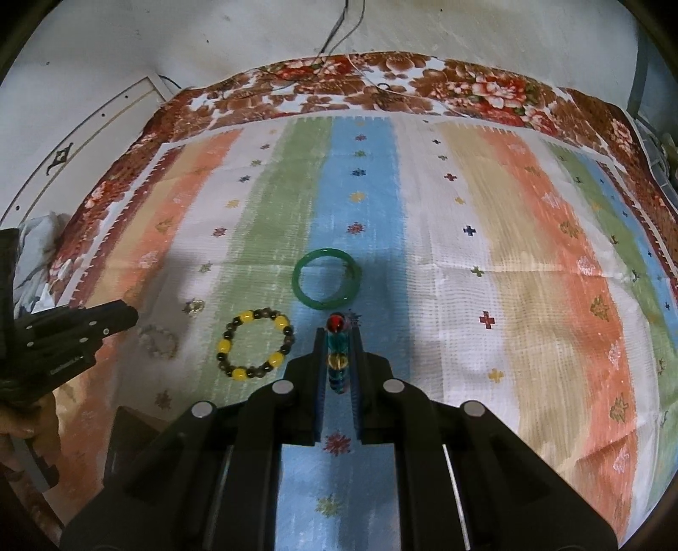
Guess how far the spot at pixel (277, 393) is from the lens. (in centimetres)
About 6.9 centimetres.
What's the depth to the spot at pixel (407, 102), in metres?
0.543 metres or so.
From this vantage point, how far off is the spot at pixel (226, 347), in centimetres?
The depth is 24.1 centimetres.
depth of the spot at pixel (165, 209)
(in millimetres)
Roughly 399 millimetres from the viewpoint.
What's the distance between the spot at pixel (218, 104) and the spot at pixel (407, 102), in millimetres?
Straight line: 597 millimetres.
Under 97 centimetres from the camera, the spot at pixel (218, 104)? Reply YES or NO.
YES
